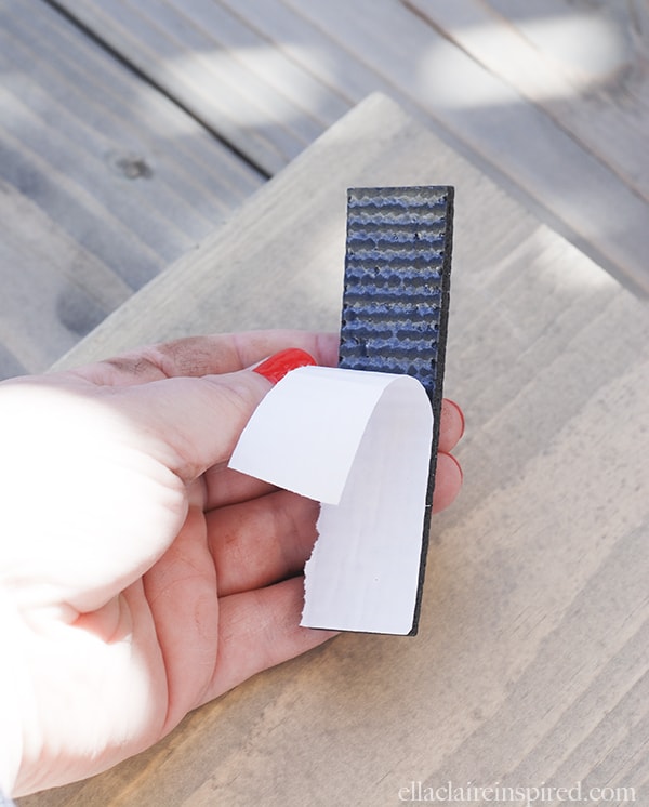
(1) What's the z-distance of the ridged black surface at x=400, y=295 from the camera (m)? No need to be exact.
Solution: 0.33 metres
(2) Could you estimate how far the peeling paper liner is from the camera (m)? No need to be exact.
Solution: 0.33 metres
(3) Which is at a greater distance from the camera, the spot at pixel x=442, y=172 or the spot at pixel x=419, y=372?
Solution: The spot at pixel x=442, y=172
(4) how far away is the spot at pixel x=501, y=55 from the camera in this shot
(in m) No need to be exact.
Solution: 0.44 metres
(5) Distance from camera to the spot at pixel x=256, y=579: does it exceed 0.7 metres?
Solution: No
